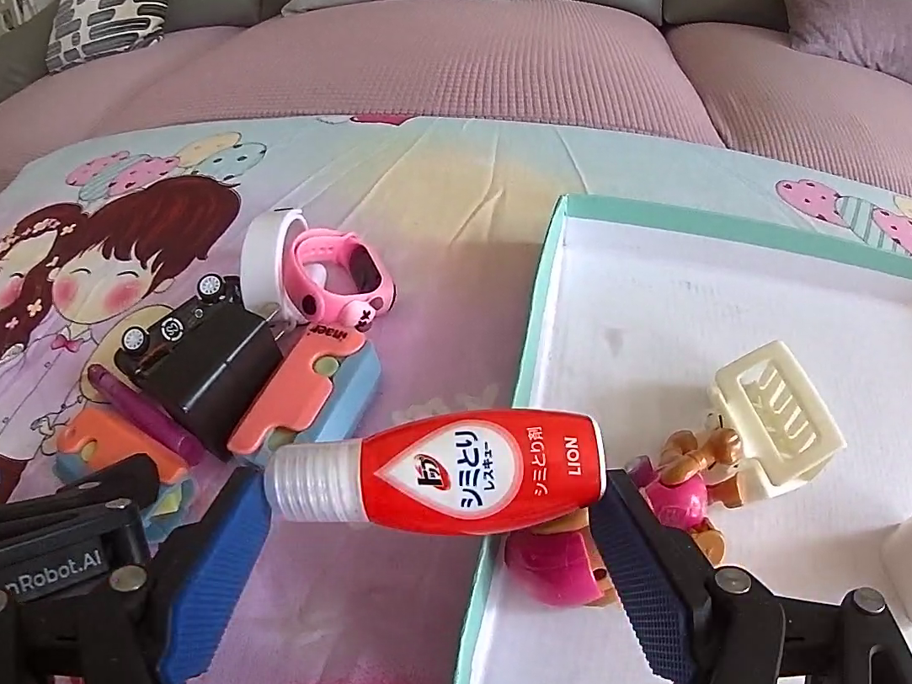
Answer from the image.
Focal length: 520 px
Which has the larger distance to the camera, the shallow teal-edged box or the red stain-remover bottle?
Answer: The shallow teal-edged box.
Measure the width of the red stain-remover bottle from the image.
Answer: Around 0.025 meters.
Compute the norm of the vector from the purple pen at (136, 408) to the red stain-remover bottle at (488, 472).
Answer: Around 0.168 meters.
